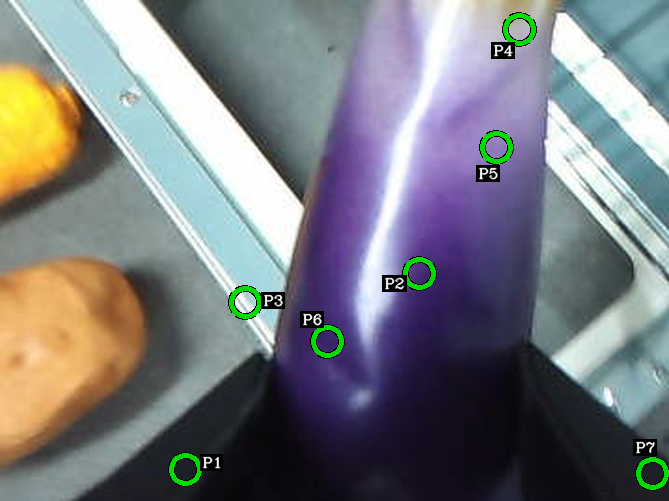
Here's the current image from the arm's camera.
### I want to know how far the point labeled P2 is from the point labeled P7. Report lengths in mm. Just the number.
38

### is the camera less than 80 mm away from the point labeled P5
no

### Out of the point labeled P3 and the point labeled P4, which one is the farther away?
point labeled P3

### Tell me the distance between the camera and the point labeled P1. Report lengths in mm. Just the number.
90

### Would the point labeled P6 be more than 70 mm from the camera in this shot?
yes

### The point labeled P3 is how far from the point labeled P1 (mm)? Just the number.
195

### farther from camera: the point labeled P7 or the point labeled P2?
point labeled P2

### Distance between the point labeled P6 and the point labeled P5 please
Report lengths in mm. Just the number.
34

